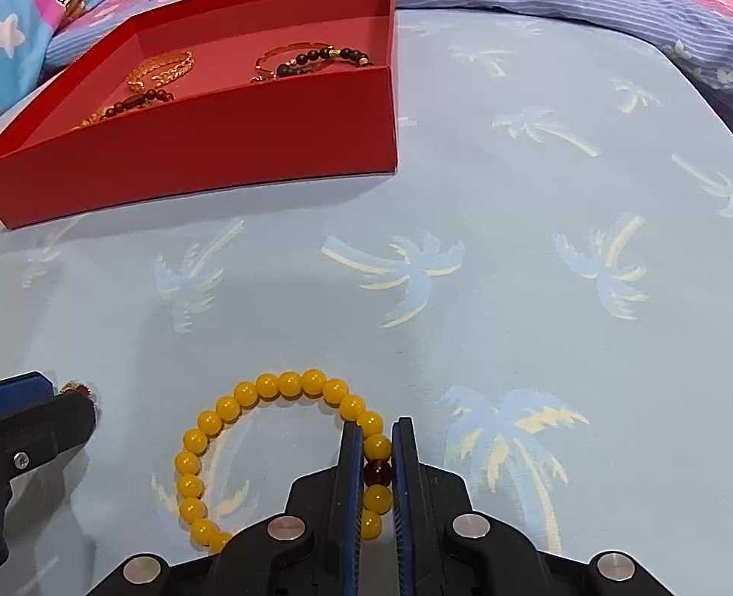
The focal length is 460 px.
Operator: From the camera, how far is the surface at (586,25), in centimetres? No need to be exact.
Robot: The distance between the lens and the surface at (586,25) is 31 centimetres.
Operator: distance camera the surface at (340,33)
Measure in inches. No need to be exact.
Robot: The surface at (340,33) sits 13 inches from the camera.
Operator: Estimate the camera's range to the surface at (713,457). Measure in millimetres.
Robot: From the lens, the surface at (713,457) is about 105 millimetres away.
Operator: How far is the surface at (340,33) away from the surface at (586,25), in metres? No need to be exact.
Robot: Between the surface at (340,33) and the surface at (586,25), the distance is 0.21 metres.
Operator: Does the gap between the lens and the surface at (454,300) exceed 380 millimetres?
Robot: Nope.
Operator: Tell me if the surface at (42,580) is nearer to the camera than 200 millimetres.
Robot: Yep.
